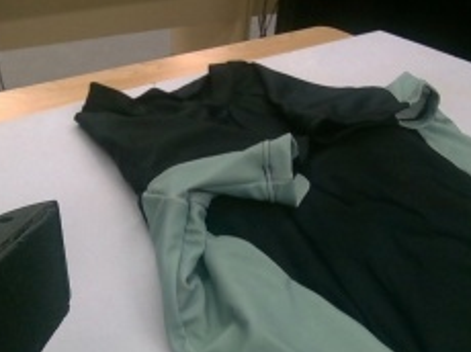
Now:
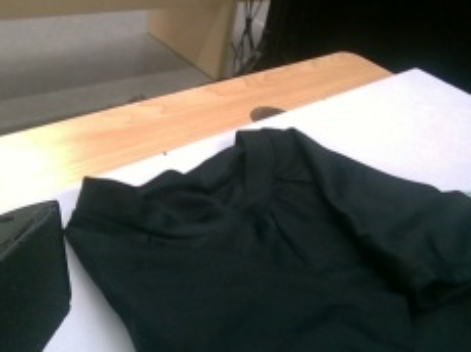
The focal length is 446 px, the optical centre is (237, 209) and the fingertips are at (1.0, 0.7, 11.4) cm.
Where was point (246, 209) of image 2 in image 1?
[208, 106]
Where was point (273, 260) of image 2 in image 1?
[219, 125]
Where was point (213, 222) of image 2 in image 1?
[181, 111]
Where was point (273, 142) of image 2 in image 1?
[235, 69]
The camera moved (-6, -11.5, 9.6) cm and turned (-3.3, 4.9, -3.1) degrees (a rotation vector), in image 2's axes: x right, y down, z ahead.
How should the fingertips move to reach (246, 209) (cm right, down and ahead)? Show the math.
Same point in image 1: (208, 106)
Lens distortion: small
Without the rotation = (208, 106) rotated by (3.3, -4.9, 3.1) degrees = (175, 75)
Disparity in y = 75 - 209 = -134 px
Pixels from centre = 75 - 209 = -134 px
Depth = (focal length × move down - pixels from centre × move ahead) / disparity = (446 × (-11.5) - (-134) × 9.6) / (-134) = (-5129 - (-1286.4)) / (-134) = -3842.6 / (-134) = 28.7 cm
Right of the camera = (x - centre x) × depth / focal length = (246 - 237) × 28.7 / 446 = 0.6 cm
Down from the camera = (y - centre y) × depth / focal length = (209 - 209) × 28.7 / 446 = 0.0 cm
From the fingertips = (right, down, depth) - fingertips = (0.6, 0.0, 28.7) - (1.0, 0.7, 11.4) = (-0.4, -0.7, 17.3) cm
Would the fingertips close on that exact spot? no
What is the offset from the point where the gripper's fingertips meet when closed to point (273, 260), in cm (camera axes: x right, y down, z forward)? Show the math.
Same point in image 1: (219, 125)
Lens distortion: small
Without the rotation = (219, 125) rotated by (3.3, -4.9, 3.1) degrees = (185, 95)
Disparity in y = 95 - 260 = -165 px
Pixels from centre = 95 - 209 = -114 px
Depth = (focal length × move down - pixels from centre × move ahead) / disparity = (446 × (-11.5) - (-114) × 9.6) / (-165) = (-5129 - (-1094.4)) / (-165) = -4034.6 / (-165) = 24.5 cm
Right of the camera = (x - centre x) × depth / focal length = (273 - 237) × 24.5 / 446 = 2.0 cm
Down from the camera = (y - centre y) × depth / focal length = (260 - 209) × 24.5 / 446 = 2.8 cm
From the fingertips = (right, down, depth) - fingertips = (2.0, 2.8, 24.5) - (1.0, 0.7, 11.4) = (1.0, 2.1, 13.1) cm
Would the fingertips close on that exact spot? no
